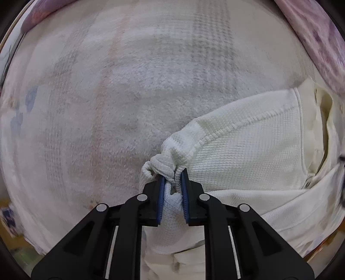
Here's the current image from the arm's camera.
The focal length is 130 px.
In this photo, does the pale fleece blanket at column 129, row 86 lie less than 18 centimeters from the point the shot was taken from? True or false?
true
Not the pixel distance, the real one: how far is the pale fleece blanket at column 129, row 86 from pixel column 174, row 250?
18.9 centimeters
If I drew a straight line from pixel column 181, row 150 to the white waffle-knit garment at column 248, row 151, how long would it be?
6.3 centimeters
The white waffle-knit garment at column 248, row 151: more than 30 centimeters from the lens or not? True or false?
false
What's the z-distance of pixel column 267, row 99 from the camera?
11.3 centimeters
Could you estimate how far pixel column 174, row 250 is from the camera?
11.5 centimeters
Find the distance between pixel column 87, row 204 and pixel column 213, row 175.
15.7 centimeters
